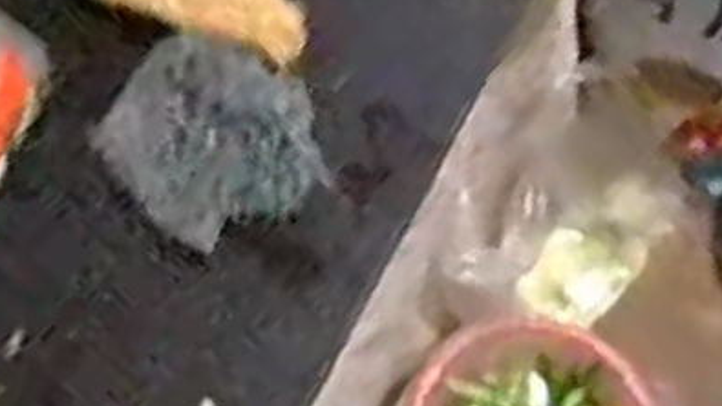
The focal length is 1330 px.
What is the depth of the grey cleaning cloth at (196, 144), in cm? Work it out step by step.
Opposite edges: (147, 51), (299, 213)
Actual span ≈ 11.3 cm
Span in pixels = sqrt((299 - 147)^2 + (213 - 51)^2) = 222 px
Distance = focal length * actual span / span in pixels = 1330 * 11.3 / 222 = 67.7 cm
